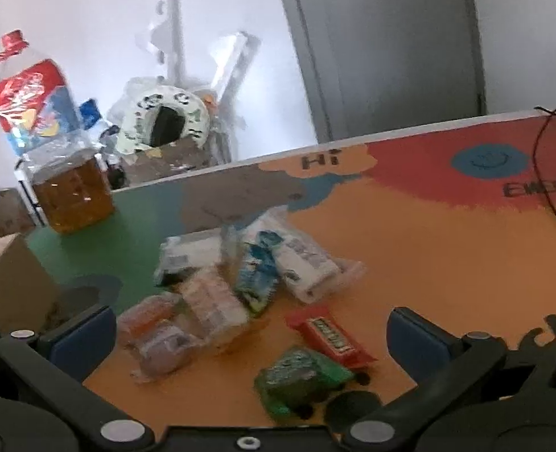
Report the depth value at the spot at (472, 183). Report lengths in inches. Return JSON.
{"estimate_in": 16.5}

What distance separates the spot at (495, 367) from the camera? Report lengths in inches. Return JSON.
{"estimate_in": 3.0}

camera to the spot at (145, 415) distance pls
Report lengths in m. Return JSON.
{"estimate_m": 0.271}

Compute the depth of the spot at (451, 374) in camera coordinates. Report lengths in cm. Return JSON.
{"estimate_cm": 7.4}

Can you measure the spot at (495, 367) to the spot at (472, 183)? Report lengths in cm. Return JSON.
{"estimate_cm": 38.7}

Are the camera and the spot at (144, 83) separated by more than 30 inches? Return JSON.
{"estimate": true}

